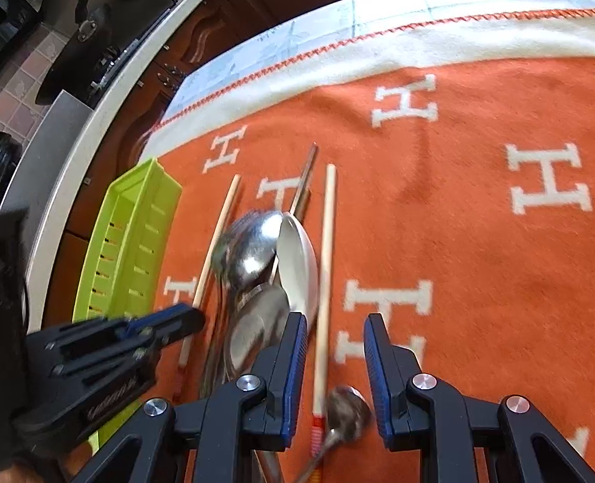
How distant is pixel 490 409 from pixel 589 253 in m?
0.10

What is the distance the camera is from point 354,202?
0.594 ft

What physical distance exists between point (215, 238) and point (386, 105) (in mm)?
160

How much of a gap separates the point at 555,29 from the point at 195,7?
0.83 m

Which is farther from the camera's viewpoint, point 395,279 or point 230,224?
point 230,224

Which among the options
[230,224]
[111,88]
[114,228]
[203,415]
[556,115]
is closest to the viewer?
[203,415]

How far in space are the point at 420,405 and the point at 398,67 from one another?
230mm

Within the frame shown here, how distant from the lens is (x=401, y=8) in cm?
24.8

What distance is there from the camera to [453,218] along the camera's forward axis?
0.14m

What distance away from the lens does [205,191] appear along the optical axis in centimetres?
27.6

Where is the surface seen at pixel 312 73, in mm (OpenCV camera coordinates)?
(10, -157, 259)

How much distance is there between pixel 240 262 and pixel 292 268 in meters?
0.05

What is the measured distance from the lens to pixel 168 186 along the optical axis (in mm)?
288

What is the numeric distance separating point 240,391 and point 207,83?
0.45m

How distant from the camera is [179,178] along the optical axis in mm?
317

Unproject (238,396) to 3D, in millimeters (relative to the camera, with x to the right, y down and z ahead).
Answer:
(-16, 39, 72)

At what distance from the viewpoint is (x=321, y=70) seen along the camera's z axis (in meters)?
0.25

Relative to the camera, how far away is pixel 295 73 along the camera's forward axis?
275 millimetres

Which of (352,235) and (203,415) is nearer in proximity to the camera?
(203,415)

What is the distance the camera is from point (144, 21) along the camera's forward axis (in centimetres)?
72.1

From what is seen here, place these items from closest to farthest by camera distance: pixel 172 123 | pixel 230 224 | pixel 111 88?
1. pixel 230 224
2. pixel 172 123
3. pixel 111 88

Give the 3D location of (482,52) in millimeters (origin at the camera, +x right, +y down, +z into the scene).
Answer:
(133, -144, 169)

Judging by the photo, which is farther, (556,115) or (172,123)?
(172,123)
